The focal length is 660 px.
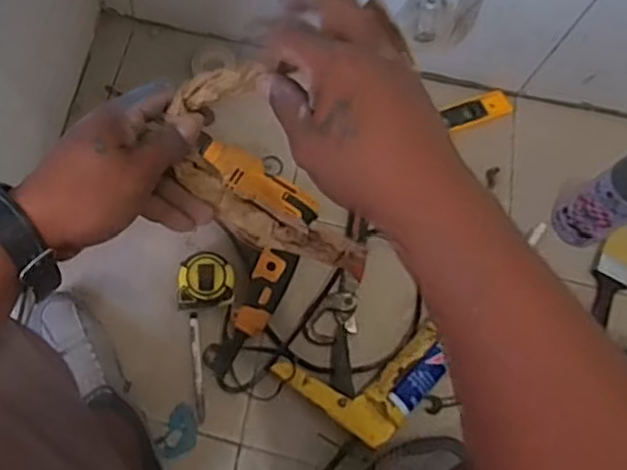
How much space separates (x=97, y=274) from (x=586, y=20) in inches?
27.38

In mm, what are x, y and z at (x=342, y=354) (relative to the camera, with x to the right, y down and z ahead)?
(27, 138, 858)

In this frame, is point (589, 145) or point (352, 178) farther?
point (589, 145)

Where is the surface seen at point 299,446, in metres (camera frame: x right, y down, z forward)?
(-0.025, 0.240, 0.836)

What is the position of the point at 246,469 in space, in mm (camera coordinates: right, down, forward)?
(-86, 266, 827)

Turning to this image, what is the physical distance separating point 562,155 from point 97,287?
28.05 inches

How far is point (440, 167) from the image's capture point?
1.092ft

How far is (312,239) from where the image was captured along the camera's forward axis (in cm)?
46.5

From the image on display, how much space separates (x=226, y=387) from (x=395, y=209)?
561 millimetres

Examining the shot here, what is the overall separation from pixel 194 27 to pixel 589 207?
0.587 metres

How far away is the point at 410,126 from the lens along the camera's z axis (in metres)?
0.332

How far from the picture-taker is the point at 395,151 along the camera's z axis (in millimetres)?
334

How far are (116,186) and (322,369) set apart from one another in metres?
0.559

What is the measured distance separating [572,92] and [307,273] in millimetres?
477

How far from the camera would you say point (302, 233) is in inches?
18.27

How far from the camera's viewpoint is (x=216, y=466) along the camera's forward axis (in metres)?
0.823

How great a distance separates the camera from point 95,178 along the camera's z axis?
0.353 meters

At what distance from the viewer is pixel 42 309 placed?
800 millimetres

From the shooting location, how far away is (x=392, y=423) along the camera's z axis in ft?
2.700
